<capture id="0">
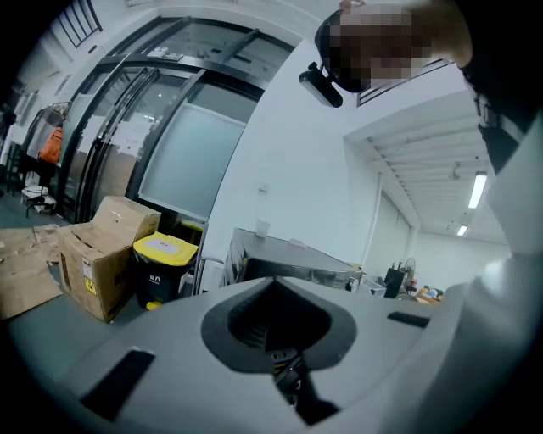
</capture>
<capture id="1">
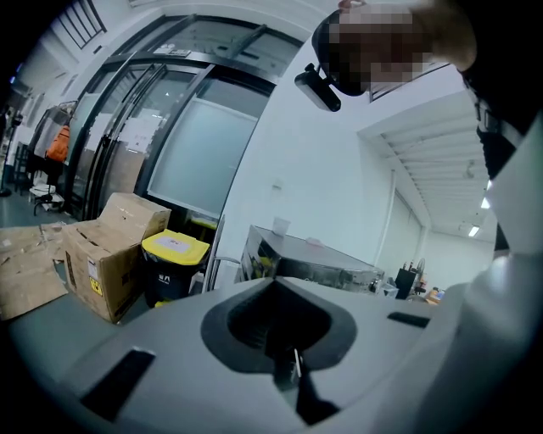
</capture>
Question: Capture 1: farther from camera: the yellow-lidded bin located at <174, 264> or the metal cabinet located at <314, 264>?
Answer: the yellow-lidded bin

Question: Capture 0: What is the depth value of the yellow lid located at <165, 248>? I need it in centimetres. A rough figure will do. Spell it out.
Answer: sixty-four centimetres

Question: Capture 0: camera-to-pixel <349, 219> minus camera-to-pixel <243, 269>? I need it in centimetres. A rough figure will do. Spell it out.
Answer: one hundred twenty-four centimetres

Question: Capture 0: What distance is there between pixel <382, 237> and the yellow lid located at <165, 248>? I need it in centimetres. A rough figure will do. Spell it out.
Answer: three hundred forty-one centimetres

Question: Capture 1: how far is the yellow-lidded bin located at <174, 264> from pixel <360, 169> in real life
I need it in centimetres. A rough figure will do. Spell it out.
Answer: one hundred ninety-eight centimetres

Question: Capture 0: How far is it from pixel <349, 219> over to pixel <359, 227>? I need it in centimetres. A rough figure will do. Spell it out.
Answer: thirty centimetres

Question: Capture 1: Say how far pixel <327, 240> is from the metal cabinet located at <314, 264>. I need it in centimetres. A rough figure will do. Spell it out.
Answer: one hundred ten centimetres

